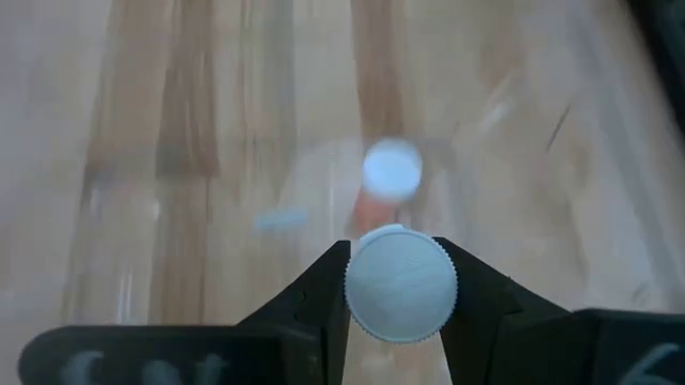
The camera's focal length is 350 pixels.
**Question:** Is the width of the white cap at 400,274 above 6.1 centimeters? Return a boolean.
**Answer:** false

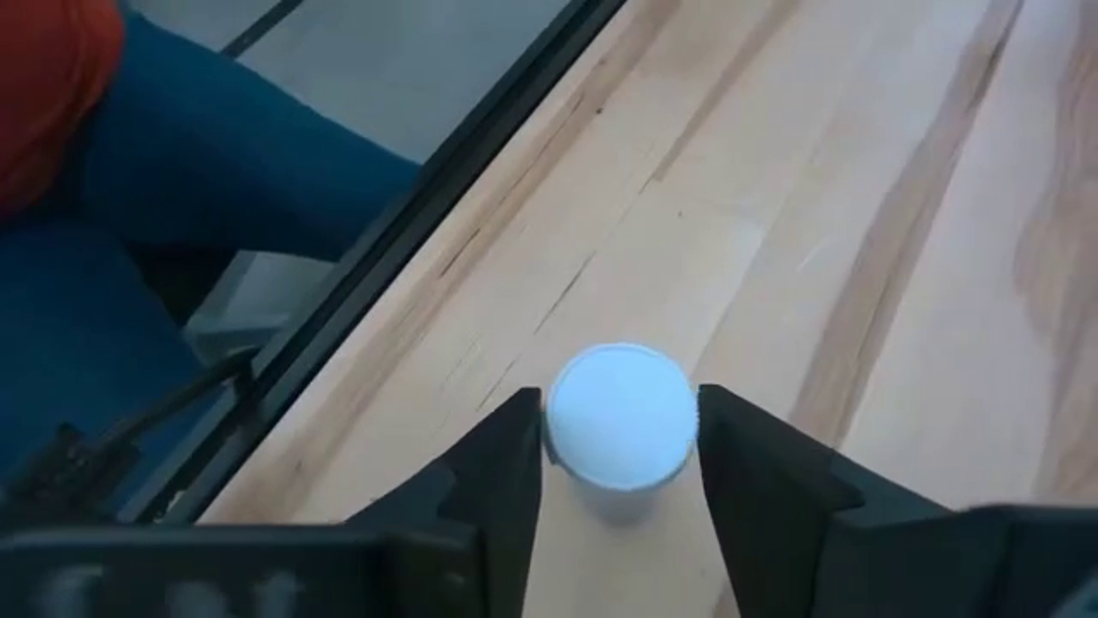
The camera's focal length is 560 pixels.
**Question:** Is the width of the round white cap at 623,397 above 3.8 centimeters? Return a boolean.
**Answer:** false

